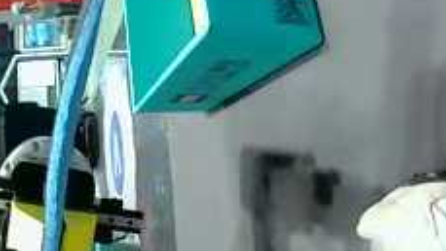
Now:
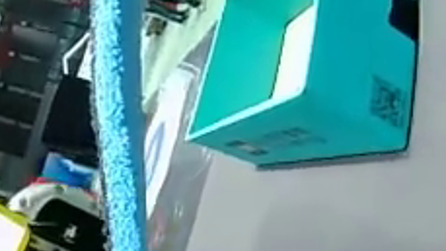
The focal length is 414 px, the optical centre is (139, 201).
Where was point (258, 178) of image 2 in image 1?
[211, 121]
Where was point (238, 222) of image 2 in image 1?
[210, 169]
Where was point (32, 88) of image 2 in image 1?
out of view
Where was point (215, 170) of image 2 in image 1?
[172, 132]
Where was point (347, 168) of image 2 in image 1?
[282, 79]
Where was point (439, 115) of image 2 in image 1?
[340, 1]
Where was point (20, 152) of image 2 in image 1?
out of view
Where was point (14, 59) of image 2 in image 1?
out of view
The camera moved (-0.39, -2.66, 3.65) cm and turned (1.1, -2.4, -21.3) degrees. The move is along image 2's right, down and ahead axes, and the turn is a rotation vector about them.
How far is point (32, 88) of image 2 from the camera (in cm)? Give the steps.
In image 1: out of view, so can't triangulate
Depth by eye ≈ 718.1 cm
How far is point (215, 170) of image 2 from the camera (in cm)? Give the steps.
In image 1: (172, 132)
Lens distortion: small
Without the rotation = (172, 132) rotated by (-1.1, 2.4, 21.3) degrees = (210, 160)
Shift in y = 160 - 170 = -10 px
Pixels from centre = 160 - 201 = -41 px
Depth = (focal length × move down - pixels from centre × move ahead) / shift = (414 × (-2.66) - (-41) × 3.65) / (-10) = (-1101.24 - (-149.65)) / (-10) = -951.59 / (-10) = 95.2 cm
